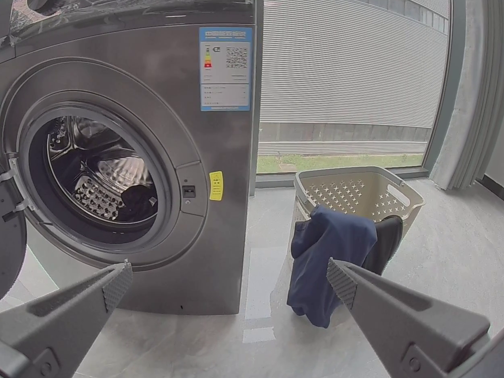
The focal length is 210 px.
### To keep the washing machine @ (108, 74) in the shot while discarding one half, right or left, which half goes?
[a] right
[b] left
a

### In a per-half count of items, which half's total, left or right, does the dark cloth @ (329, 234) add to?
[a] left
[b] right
b

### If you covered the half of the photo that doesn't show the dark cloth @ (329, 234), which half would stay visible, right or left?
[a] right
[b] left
a

